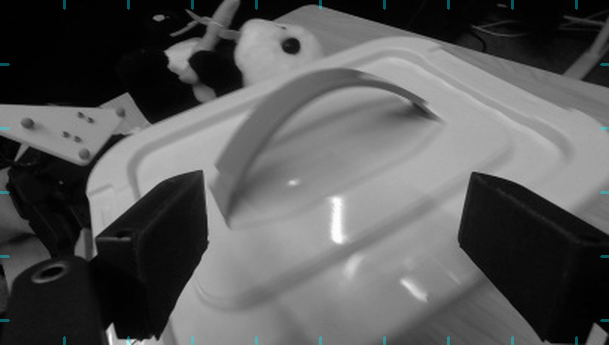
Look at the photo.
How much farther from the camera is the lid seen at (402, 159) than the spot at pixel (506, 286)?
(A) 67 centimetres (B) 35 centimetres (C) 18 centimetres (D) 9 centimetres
(D) 9 centimetres
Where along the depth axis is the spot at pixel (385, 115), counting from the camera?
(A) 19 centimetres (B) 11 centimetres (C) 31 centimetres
(A) 19 centimetres
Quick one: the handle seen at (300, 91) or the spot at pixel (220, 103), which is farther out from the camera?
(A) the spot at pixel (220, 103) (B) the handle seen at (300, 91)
(A) the spot at pixel (220, 103)
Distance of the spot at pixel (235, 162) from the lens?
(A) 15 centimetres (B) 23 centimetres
(A) 15 centimetres
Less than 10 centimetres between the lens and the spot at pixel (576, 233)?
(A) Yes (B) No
(A) Yes
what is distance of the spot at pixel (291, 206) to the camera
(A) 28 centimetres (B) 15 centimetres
(B) 15 centimetres
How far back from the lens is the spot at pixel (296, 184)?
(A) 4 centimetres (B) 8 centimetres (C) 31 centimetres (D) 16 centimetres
(D) 16 centimetres
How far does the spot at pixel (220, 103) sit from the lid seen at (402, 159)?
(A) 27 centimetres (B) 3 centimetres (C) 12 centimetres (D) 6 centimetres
(C) 12 centimetres
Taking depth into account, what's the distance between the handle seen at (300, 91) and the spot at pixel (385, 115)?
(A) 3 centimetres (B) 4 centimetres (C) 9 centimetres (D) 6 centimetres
(D) 6 centimetres
